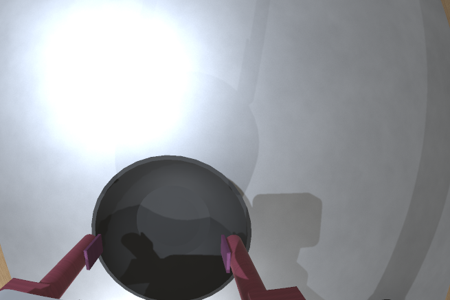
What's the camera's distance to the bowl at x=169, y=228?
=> about 22.2cm
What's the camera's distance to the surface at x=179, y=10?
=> about 20.7cm
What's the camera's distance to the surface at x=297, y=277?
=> about 23.2cm
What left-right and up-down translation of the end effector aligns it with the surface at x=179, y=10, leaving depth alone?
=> right by 1.0cm / up by 18.4cm
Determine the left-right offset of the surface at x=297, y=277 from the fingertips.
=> right by 12.8cm
